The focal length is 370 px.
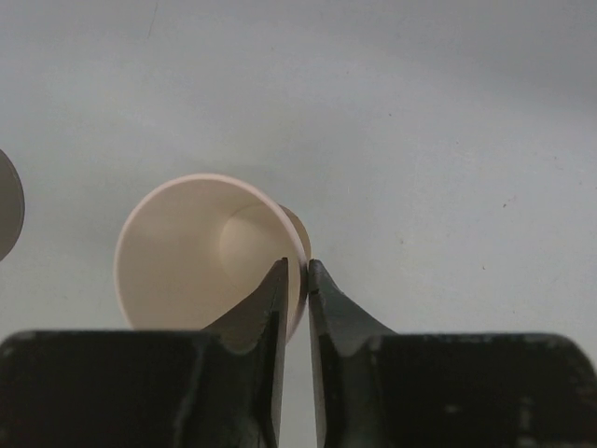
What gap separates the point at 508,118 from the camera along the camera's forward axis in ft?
0.702

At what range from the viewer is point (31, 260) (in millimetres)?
276

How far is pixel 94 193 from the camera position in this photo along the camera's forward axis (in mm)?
263

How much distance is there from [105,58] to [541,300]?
1.077 ft

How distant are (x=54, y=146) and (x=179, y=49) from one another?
118mm

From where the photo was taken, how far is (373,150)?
22.8 centimetres

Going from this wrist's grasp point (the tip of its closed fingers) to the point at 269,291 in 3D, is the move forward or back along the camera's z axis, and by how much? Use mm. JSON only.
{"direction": "back", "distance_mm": 39}

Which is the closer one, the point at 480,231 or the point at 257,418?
the point at 257,418

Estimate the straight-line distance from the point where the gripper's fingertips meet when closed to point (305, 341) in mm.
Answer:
112

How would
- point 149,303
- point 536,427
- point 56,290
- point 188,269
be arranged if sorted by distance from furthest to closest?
point 56,290, point 188,269, point 149,303, point 536,427

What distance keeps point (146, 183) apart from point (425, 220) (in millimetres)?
190

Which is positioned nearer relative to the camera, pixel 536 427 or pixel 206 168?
pixel 536 427

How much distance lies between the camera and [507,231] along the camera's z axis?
0.219 metres

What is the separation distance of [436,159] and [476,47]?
0.226 ft

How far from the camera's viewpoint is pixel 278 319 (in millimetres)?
99

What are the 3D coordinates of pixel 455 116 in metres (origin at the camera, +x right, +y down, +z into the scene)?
(0.093, -0.067, 0.219)

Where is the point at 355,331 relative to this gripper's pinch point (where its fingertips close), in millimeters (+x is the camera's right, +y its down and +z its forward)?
(14, 5, -69)

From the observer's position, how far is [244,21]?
236mm

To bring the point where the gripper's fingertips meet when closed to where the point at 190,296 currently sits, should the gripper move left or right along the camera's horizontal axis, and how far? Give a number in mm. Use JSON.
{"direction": "left", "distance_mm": 60}

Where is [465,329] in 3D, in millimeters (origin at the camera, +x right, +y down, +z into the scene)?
(103, 65, 227)

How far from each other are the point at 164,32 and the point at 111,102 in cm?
6.1

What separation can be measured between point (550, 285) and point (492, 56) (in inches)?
5.54

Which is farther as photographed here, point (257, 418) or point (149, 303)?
point (149, 303)

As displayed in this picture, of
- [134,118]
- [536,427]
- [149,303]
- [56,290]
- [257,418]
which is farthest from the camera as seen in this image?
[56,290]

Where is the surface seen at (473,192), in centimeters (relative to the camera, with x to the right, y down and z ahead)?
(10.4, -2.1, 22.0)

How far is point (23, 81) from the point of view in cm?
26.6

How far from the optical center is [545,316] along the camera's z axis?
219mm
